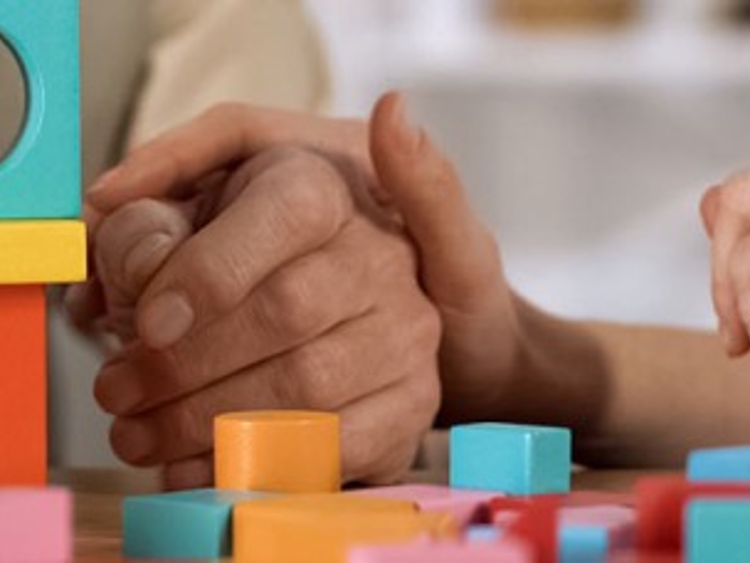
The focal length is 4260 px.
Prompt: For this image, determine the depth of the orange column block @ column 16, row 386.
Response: That's 1000 millimetres.

